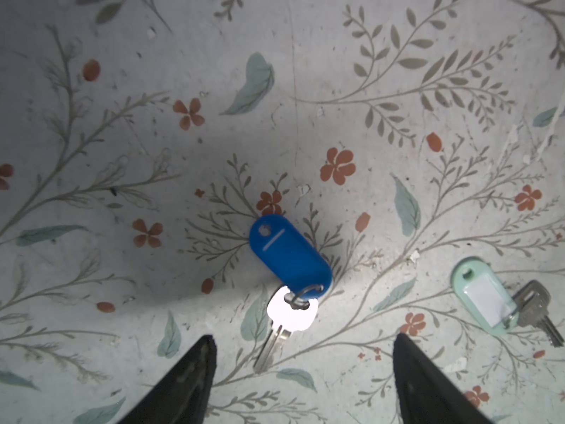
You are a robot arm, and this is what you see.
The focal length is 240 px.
### What's the distance from my viewpoint to the spot at (370, 215)?
[A] 11.6 cm [B] 8.0 cm
[A]

### How far apart, point to point, are the spot at (440, 49) and the spot at (269, 151)?
[A] 8.7 cm [B] 2.3 cm [C] 4.5 cm
[A]

### What depth would a depth sensor at the camera report for the spot at (536, 147)?
[A] 7.2 cm [B] 10.9 cm
[B]

### I'd like the distance from the camera to the spot at (345, 381).
[A] 7.8 cm [B] 24.4 cm [C] 13.8 cm [D] 4.4 cm
[C]

### Can you tell how far the spot at (511, 228) is from the camera?
[A] 5.0 cm [B] 11.9 cm [C] 7.7 cm [D] 18.3 cm
[B]

### distance from camera to the spot at (497, 334)?
[A] 12.6 cm [B] 7.3 cm
[A]

### Give me the range from the camera to the spot at (440, 49).
[A] 10.0 cm [B] 4.6 cm [C] 6.8 cm
[A]

### How far into the scene is the spot at (269, 151), counting from the camera?
[A] 6.2 cm [B] 10.9 cm
[B]

